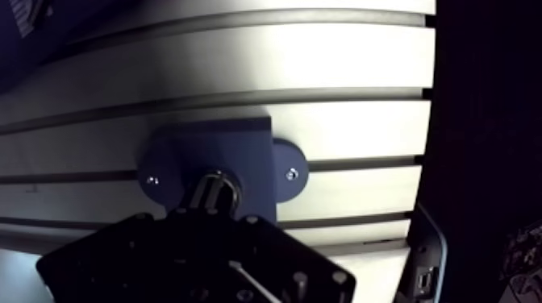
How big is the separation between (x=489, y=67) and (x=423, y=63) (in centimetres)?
123.5

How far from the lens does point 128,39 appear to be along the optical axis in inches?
6.94

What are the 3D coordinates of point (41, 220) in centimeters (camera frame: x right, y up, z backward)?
(-22.5, -6.0, -24.3)

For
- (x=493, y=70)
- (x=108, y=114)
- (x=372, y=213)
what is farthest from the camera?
(x=493, y=70)

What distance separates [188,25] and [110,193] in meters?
0.142

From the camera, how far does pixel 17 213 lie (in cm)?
23.7

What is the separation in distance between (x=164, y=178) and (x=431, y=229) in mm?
225

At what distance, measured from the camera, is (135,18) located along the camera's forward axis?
0.165m

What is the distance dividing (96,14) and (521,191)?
194.5 centimetres

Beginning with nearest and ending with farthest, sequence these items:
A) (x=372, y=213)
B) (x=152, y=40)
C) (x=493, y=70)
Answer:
(x=152, y=40) < (x=372, y=213) < (x=493, y=70)

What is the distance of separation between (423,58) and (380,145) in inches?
2.65

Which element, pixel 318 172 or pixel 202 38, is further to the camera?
pixel 318 172

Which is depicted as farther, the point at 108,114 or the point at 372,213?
the point at 372,213

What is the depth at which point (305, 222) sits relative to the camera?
238 mm

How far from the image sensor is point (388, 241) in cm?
24.0

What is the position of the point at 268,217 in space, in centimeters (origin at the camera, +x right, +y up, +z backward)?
(0.0, -3.7, -20.0)

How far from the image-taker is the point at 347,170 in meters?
0.212

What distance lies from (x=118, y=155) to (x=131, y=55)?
74 mm

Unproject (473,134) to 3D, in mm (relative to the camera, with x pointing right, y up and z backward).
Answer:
(917, 112, -1157)

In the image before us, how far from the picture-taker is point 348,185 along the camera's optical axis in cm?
21.7

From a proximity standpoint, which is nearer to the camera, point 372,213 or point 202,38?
point 202,38

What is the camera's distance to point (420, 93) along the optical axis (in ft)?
0.631

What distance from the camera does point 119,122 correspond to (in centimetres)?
19.7
